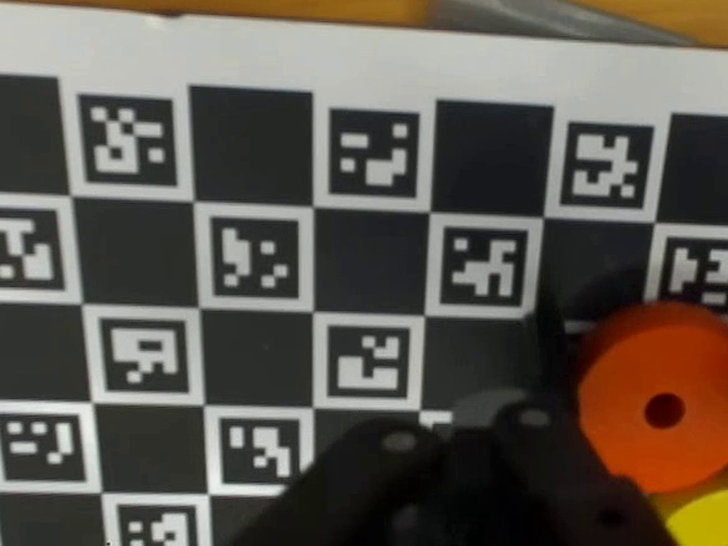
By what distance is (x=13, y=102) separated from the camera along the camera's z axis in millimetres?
157

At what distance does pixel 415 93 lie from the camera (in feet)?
0.49

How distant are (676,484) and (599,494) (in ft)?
0.24

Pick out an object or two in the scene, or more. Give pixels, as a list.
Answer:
- orange ring (653, 443)

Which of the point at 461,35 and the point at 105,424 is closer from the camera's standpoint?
the point at 461,35

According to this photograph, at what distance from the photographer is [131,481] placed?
7.28 inches

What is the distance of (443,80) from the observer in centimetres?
15.0

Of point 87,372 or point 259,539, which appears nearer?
point 259,539

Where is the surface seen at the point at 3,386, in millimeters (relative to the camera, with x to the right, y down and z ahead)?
(-64, 20, 178)

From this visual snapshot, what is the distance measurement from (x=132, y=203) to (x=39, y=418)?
4.7cm

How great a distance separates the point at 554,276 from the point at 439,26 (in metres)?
0.05

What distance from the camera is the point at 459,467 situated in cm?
12.3

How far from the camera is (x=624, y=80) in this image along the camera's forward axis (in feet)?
0.48

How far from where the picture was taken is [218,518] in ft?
0.61

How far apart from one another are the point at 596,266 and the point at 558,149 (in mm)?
23

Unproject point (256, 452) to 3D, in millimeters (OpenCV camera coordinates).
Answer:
(-20, 34, 180)

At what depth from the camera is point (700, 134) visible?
150mm

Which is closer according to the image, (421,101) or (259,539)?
(259,539)
